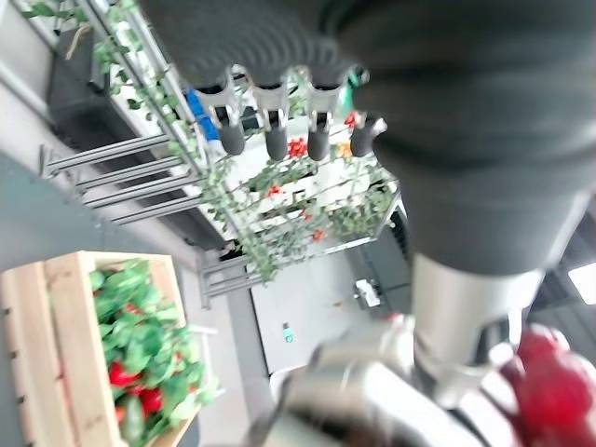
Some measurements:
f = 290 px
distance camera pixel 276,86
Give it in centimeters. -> Approximately 12.9 cm.
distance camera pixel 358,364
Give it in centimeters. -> Approximately 13.1 cm.
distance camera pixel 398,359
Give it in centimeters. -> Approximately 13.2 cm.
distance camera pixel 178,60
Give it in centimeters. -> Approximately 7.8 cm.
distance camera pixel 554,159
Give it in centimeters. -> Approximately 5.0 cm.
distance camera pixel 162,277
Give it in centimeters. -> Approximately 64.8 cm.
